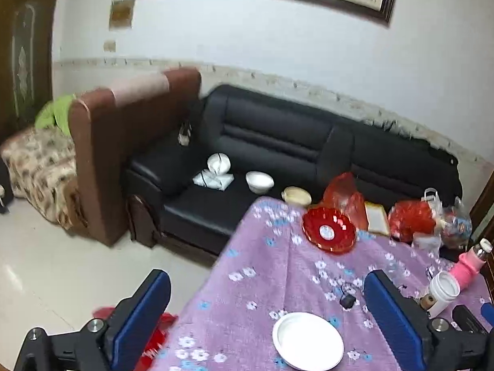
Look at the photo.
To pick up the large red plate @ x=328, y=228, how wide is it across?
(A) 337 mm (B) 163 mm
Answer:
(B) 163 mm
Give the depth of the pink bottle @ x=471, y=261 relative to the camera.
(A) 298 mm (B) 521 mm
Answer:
(B) 521 mm
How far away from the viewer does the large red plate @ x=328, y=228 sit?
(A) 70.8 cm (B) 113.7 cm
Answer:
(A) 70.8 cm
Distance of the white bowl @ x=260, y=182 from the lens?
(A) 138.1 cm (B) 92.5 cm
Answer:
(A) 138.1 cm
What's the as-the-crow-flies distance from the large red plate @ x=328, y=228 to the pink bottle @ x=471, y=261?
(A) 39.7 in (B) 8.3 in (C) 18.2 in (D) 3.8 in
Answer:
(C) 18.2 in
